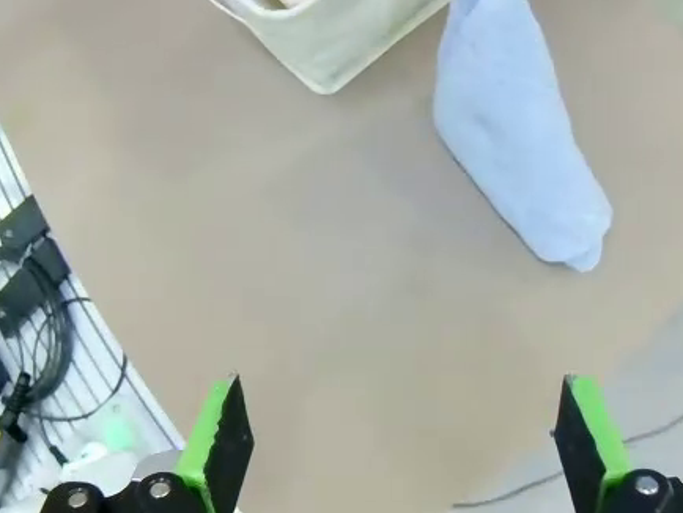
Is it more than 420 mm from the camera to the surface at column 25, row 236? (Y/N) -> Y
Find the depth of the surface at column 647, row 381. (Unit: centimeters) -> approximately 123.4 cm
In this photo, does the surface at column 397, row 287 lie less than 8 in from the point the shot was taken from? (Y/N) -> N
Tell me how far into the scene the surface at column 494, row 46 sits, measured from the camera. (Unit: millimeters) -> approximately 327 mm
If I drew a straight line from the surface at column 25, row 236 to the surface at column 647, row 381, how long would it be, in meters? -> approximately 1.332 m
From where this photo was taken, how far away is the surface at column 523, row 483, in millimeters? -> approximately 1248 mm
